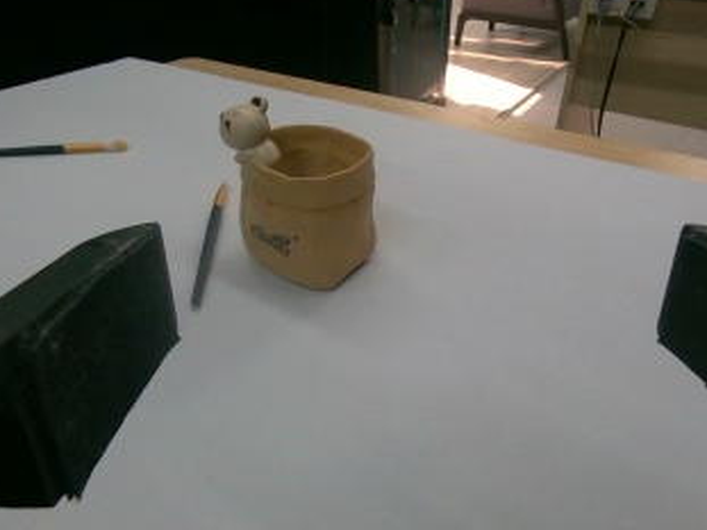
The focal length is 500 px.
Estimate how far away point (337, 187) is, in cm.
26.2
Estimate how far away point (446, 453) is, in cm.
21.2
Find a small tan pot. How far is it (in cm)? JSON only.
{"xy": [308, 233], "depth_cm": 27.6}
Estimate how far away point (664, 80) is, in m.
1.379
